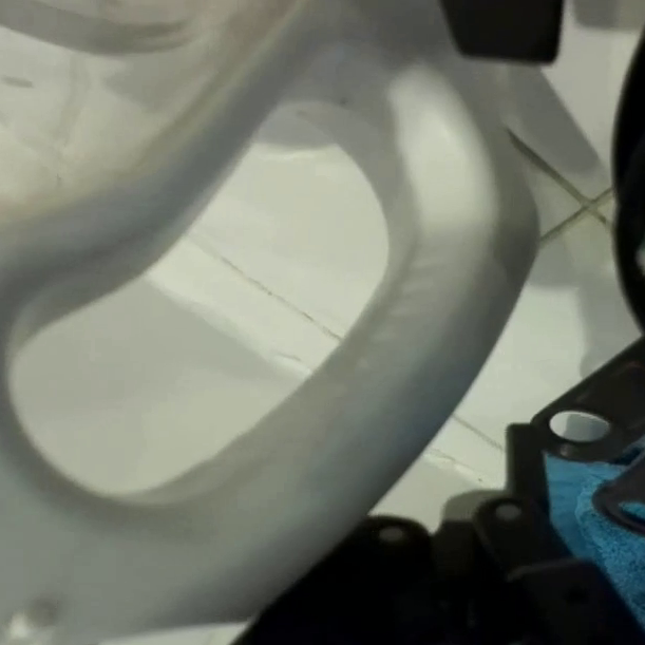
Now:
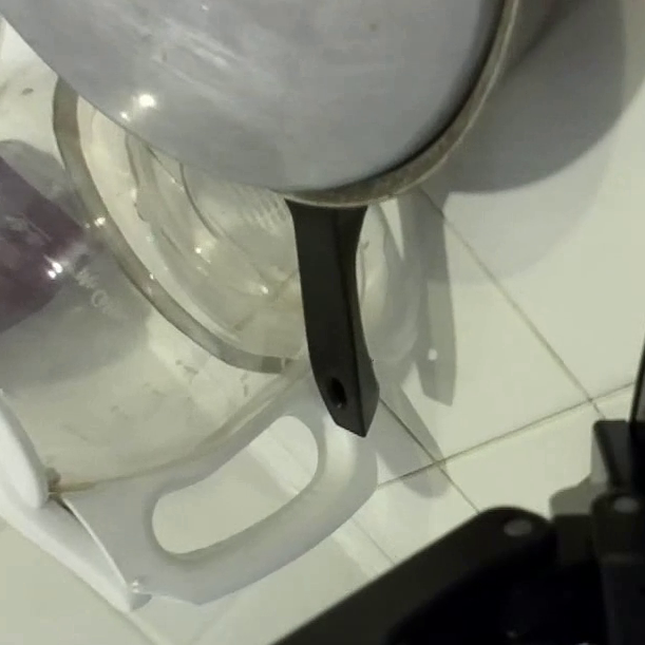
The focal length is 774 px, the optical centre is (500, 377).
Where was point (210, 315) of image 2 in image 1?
out of view
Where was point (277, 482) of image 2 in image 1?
[274, 368]
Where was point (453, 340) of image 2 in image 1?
out of view
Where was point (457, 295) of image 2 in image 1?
out of view
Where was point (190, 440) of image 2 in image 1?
[111, 188]
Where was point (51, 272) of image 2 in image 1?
out of view
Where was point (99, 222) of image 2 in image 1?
out of view
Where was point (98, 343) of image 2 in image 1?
out of view
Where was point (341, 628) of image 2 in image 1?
on the gripper
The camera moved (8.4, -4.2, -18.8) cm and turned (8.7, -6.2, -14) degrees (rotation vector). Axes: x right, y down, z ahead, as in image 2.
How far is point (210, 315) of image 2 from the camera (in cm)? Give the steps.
Match in image 1: out of view, so can't triangulate
Depth ≈ 31.8 cm
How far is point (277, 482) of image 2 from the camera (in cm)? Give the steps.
Match in image 1: (274, 368)
Lens distortion: small
Without the rotation = (274, 368) rotated by (-8.7, 6.2, 14) degrees = (355, 440)
Disparity in x = 355 - 277 = 78 px
Pixels from centre = 355 - 500 = -145 px
Depth = (focal length * move right - pixels from centre * move ahead) / disparity = (774 * 8.4 - (-145) * (-18.8)) / 78 = (6501.6 - 2726) / 78 = 3775.6 / 78 = 48.4 cm
